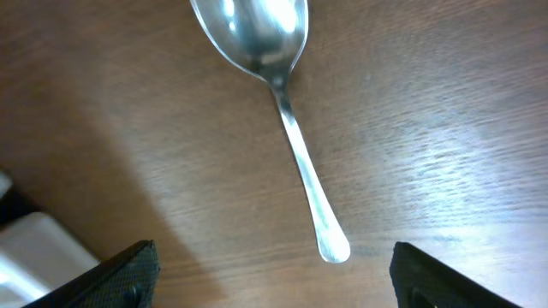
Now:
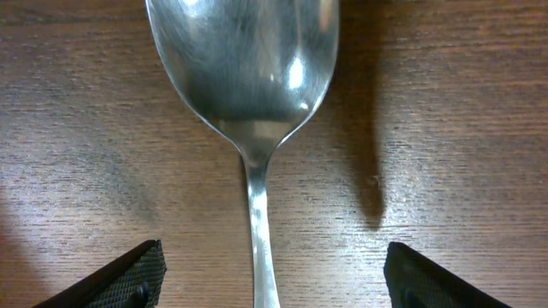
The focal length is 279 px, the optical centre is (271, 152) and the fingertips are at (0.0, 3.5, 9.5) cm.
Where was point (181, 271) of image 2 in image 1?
[250, 193]
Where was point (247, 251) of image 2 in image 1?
[294, 163]
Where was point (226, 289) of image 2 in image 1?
[287, 201]
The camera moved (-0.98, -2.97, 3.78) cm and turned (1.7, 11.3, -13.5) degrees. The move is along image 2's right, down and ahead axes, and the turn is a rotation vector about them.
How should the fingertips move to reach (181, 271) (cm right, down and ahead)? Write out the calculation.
In image 1: (250, 193)
Lens distortion: small
Corrected for the turn = (250, 193) rotated by (-1.7, -11.3, 13.5) degrees = (183, 190)
Disparity in y = 190 - 271 = -81 px
Pixels from centre = 190 - 152 = 38 px
Depth = (focal length * move down - pixels from centre * move ahead) / disparity = (279 * (-2.97) - 38 * 3.78) / (-81) = (-828.63 - 143.64) / (-81) = -972.27 / (-81) = 12.0 cm
Right of the camera = (x - centre x) * depth / focal length = (181 - 271) * 12.0 / 279 = -3.9 cm
Down from the camera = (y - centre y) * depth / focal length = (271 - 152) * 12.0 / 279 = 5.1 cm
Offset = (right, down, depth) - fingertips = (-3.9, 5.1, 12.0) - (0.0, 3.5, 9.5) = (-3.9, 1.6, 2.5) cm
Between the fingers? no
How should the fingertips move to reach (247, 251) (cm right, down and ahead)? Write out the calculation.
In image 1: (294, 163)
Lens distortion: small
Corrected for the turn = (294, 163) rotated by (-1.7, -11.3, 13.5) degrees = (235, 170)
Disparity in y = 170 - 251 = -81 px
Pixels from centre = 170 - 152 = 18 px
Depth = (focal length * move down - pixels from centre * move ahead) / disparity = (279 * (-2.97) - 18 * 3.78) / (-81) = (-828.63 - 68.04) / (-81) = -896.67 / (-81) = 11.1 cm
Right of the camera = (x - centre x) * depth / focal length = (247 - 271) * 11.1 / 279 = -1.0 cm
Down from the camera = (y - centre y) * depth / focal length = (251 - 152) * 11.1 / 279 = 3.9 cm
Offset = (right, down, depth) - fingertips = (-1.0, 3.9, 11.1) - (0.0, 3.5, 9.5) = (-1.0, 0.4, 1.6) cm
Between the fingers? maybe
